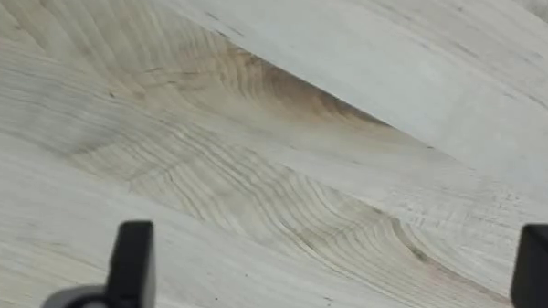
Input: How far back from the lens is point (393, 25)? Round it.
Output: ~14 inches
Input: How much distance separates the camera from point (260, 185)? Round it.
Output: ~13 inches
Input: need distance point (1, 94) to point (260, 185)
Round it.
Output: ~5 inches
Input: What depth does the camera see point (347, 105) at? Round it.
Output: ~14 inches
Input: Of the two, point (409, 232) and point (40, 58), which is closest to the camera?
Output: Point (40, 58)
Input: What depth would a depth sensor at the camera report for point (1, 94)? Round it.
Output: ~11 inches
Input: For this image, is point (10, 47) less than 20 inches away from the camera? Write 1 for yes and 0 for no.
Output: 1
